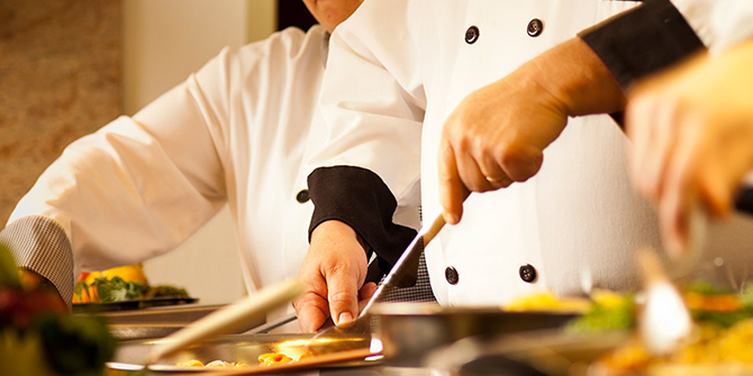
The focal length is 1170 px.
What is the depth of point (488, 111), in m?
1.056
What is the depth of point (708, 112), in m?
0.774
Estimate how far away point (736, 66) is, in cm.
79.7
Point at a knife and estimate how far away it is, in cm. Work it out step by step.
Pixel: (393, 277)
Edge pixels: (313, 352), (444, 220)
Span in the image = sqrt((444 - 313)^2 + (352 - 220)^2) = 186 px
Actual span: about 19.4 cm
Distance = focal length * actual span / span in the image = 1170 * 19.4 / 186 = 122.0 cm
